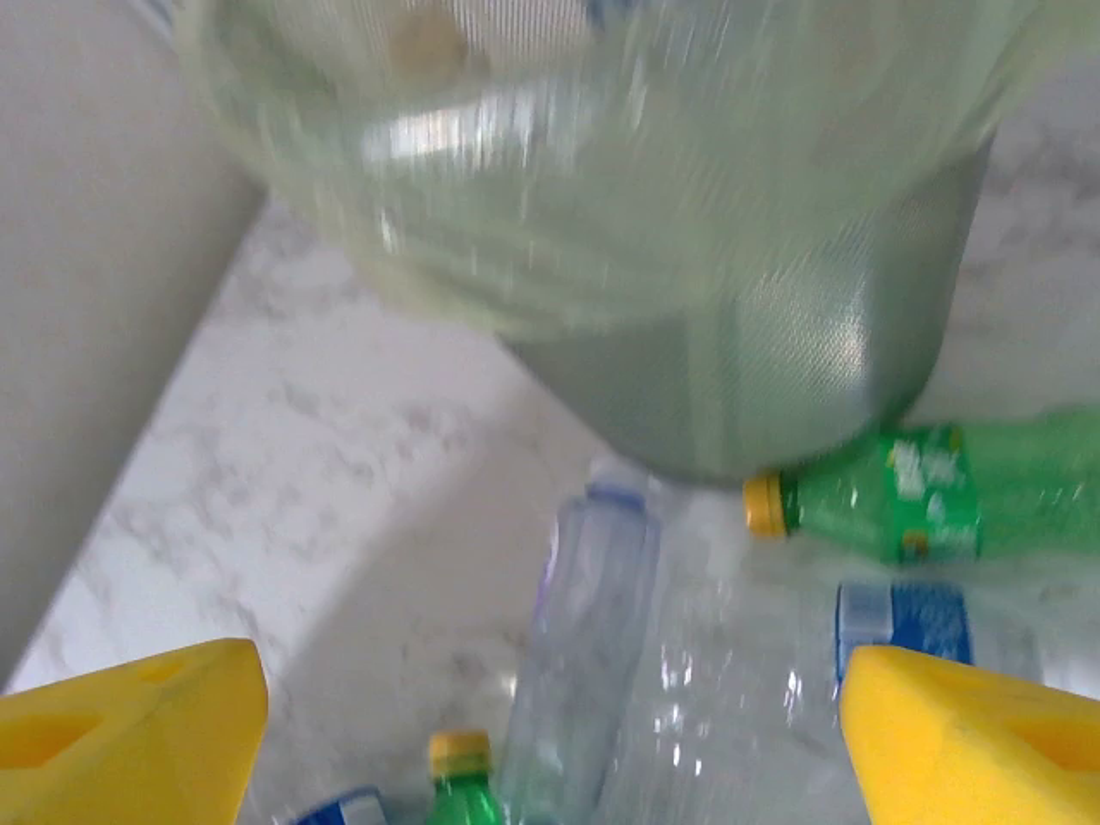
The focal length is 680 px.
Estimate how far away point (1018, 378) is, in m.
0.33
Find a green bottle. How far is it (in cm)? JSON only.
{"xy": [968, 490], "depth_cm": 26.8}
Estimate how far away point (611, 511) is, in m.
0.35
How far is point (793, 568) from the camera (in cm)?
33.8
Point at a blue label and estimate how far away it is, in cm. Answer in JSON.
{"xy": [918, 617], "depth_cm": 25.3}
